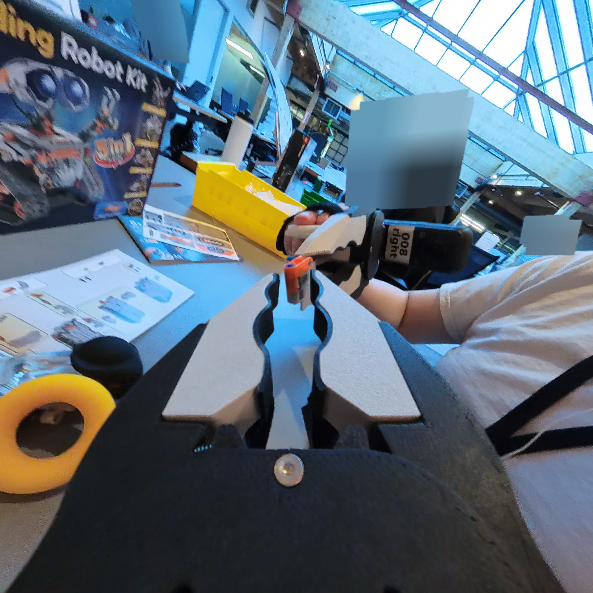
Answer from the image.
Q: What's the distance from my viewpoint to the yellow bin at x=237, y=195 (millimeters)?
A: 568 millimeters
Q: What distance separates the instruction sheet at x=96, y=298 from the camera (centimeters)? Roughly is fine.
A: 27 centimeters
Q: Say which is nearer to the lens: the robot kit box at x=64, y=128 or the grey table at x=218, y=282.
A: the robot kit box
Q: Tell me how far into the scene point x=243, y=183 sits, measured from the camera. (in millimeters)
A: 743 millimeters
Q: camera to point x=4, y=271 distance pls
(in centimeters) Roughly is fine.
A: 25 centimeters
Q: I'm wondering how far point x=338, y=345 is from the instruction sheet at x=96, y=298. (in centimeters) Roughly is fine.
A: 30 centimeters
